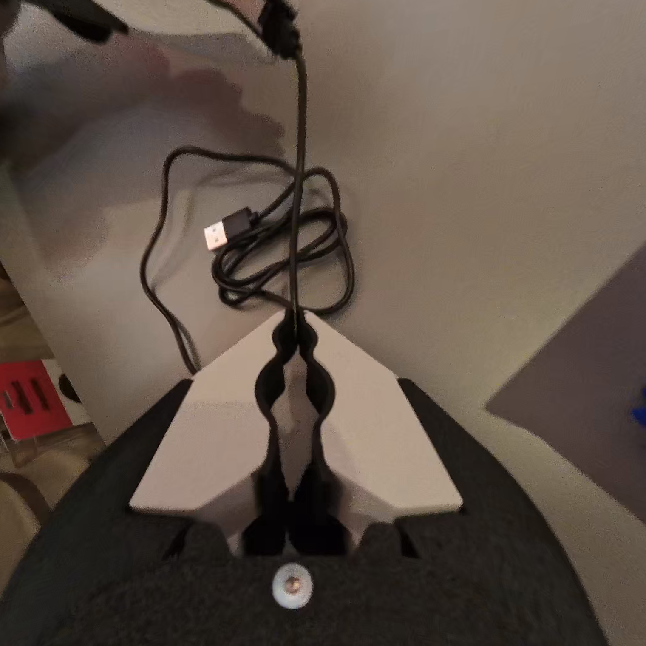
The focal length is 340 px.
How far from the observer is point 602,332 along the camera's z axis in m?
0.142

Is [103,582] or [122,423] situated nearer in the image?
[103,582]

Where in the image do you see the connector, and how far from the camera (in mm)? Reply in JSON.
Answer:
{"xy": [236, 225], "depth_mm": 179}

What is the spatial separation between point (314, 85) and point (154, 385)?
0.612ft

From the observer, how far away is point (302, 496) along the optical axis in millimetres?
144

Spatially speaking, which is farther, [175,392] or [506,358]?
[506,358]

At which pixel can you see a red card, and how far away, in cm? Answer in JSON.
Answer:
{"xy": [23, 396], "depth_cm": 19.9}

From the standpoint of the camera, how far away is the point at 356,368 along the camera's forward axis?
0.326 ft

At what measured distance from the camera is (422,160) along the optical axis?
177mm

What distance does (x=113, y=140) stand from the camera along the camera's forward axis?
0.223m

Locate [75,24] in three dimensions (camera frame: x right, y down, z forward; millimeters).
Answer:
(-104, -123, 146)

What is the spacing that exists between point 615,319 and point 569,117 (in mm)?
93

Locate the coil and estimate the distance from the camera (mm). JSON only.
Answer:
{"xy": [279, 259], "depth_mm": 177}

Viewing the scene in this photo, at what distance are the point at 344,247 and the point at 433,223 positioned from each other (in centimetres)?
4.3

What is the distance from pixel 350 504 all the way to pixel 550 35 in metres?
0.228

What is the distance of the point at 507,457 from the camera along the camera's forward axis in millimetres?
135

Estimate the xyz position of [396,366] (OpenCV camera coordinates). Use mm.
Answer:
(31, 20, 152)

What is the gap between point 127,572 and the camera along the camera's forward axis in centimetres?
4.9

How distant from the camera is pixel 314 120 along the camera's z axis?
7.71 inches

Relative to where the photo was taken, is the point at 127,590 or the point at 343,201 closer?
the point at 127,590
